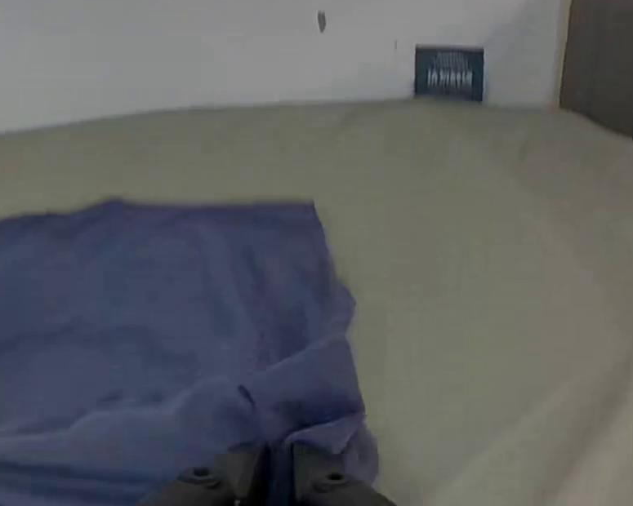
<question>Pixel <234, 241> — depth? No need to be exact.</question>
<answer>46 cm</answer>
<question>Checking: how far is pixel <149, 181> from my camera right now? No need to be exact.</question>
<answer>64 cm</answer>
<question>What is the depth value of pixel <106, 246>? No need to be exact.</question>
<answer>45 cm</answer>
<question>Along the viewing direction, how far away is pixel <237, 197>? No need to be exact.</question>
<answer>58 cm</answer>
<question>Find the distance between pixel <482, 215> and the camera. No need to be exact.</question>
<answer>53 cm</answer>
<question>please estimate depth for pixel <526, 468>
No need to be exact.</question>
<answer>26 cm</answer>
<question>Depth reading at pixel <440, 483>? No need to be exact.</question>
<answer>26 cm</answer>
<question>Find the real distance, not the image one, between pixel <234, 241> and pixel <106, 246>. No need to be exact.</question>
<answer>14 cm</answer>
